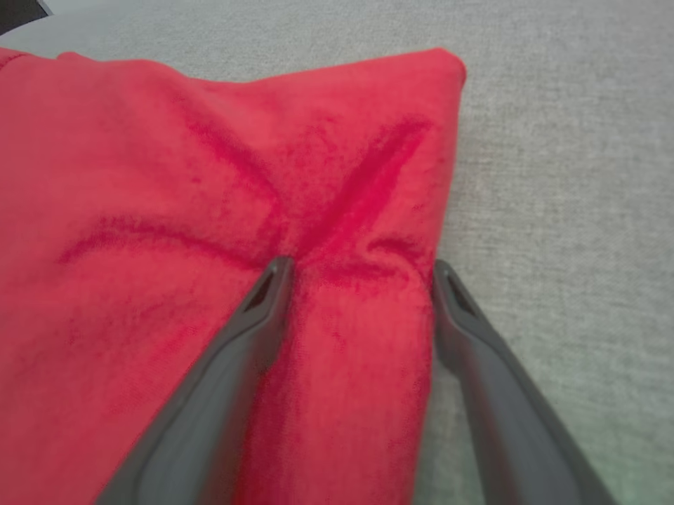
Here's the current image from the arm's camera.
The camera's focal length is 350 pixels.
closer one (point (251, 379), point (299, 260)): point (251, 379)
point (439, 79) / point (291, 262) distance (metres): 0.072
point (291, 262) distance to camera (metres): 0.102
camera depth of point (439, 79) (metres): 0.103
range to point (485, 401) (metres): 0.064
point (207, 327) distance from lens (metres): 0.097
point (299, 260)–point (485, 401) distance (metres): 0.064
